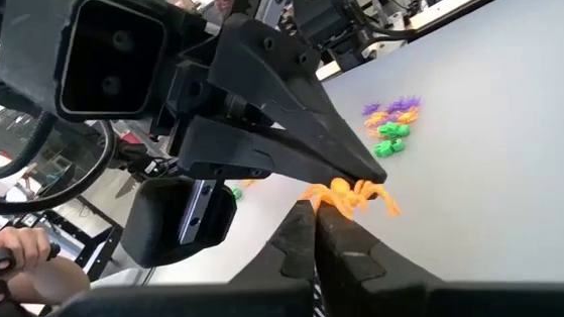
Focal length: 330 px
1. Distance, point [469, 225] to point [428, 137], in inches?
Straight-line distance, point [469, 225] to point [428, 137]: 5.1 inches.
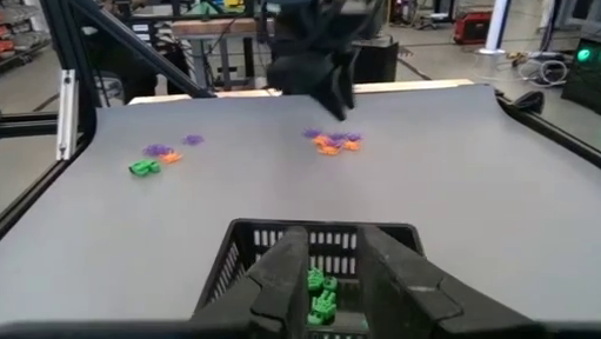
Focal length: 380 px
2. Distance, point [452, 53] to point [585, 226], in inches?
Straight-line distance, point [452, 53] to point [585, 226]: 174.8 inches.
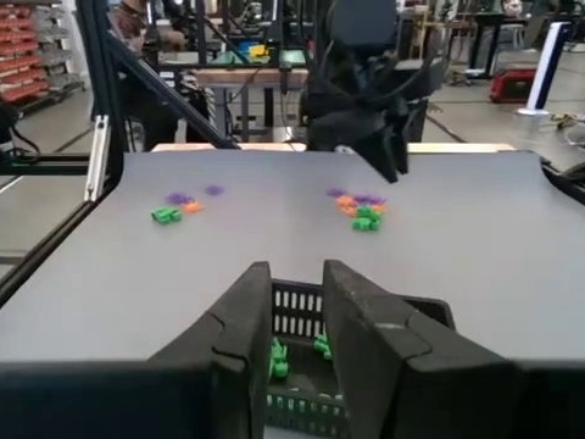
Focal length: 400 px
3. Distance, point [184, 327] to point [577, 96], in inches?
Straight-line distance, point [184, 327] to point [577, 96]: 200.1 inches.
